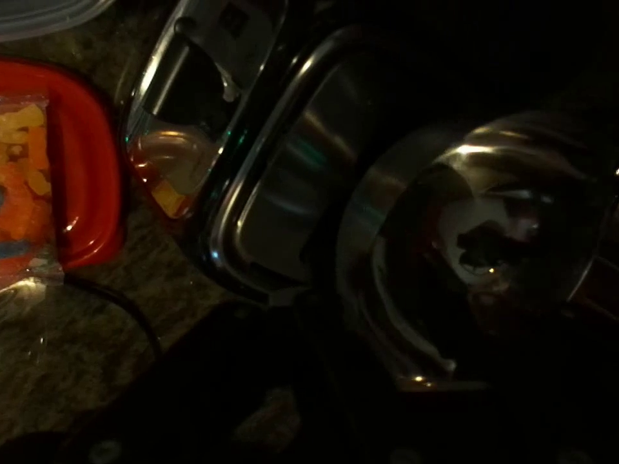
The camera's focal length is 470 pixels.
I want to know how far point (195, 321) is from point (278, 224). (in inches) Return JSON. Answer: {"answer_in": 11.0}
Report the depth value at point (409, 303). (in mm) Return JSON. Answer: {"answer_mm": 159}
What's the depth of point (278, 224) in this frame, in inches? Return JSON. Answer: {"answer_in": 8.2}
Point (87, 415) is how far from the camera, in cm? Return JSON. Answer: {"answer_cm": 45.6}
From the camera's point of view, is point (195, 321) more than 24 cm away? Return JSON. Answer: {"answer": true}
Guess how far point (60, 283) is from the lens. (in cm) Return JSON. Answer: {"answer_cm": 34.6}
